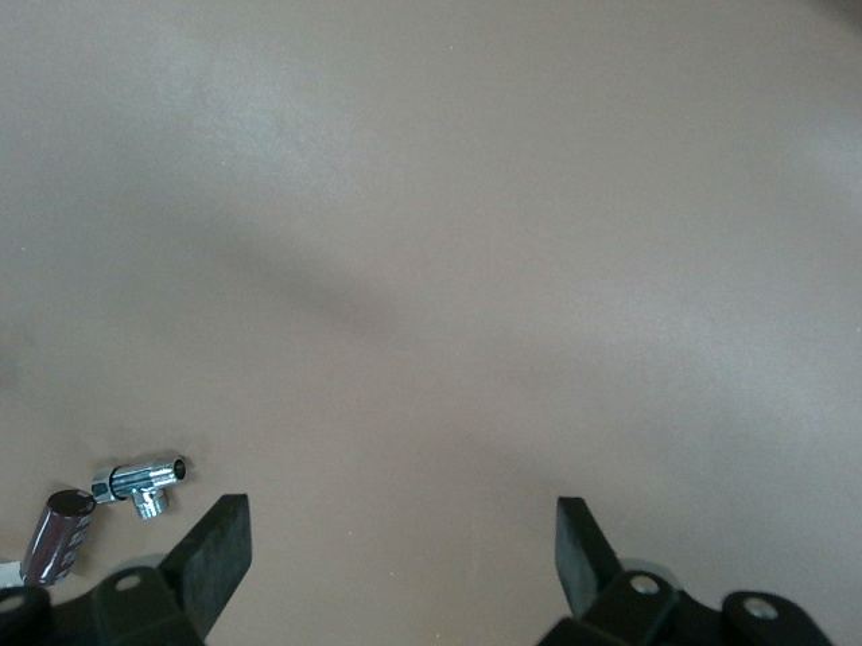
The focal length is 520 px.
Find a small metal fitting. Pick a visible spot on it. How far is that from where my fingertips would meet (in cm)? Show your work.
Where the fingertips would meet: pixel (402, 526), depth ≈ 16.4 cm
Small metal fitting: pixel (142, 483), depth ≈ 35.5 cm
Forward = object depth - fingertip depth = 35.5 - 16.4 = 19.1 cm
Right of the fingertips ≈ -19.0 cm
Down from the fingertips ≈ 4.4 cm
Straight-line distance = √(forward² + right² + down²) = √(19.1² + (-19.0)² + 4.4²) = 27.3 cm
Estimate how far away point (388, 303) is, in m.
0.34
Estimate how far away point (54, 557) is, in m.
0.36
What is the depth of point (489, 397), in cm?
35.0
